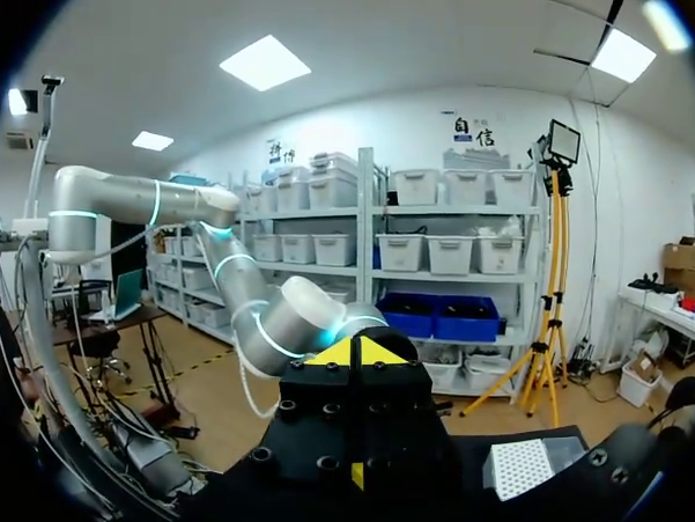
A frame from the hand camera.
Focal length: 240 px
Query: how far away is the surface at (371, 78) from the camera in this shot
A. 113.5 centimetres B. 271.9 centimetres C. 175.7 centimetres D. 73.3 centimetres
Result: C
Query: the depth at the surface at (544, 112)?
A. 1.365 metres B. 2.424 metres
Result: A
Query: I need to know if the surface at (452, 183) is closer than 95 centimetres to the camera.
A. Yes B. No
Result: B
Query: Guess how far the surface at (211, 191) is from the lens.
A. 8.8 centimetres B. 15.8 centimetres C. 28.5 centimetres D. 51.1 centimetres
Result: D
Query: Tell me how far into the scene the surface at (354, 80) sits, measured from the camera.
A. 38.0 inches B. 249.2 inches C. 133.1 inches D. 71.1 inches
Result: D
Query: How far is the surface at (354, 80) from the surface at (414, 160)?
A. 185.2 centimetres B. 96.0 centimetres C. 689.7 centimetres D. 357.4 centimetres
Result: B
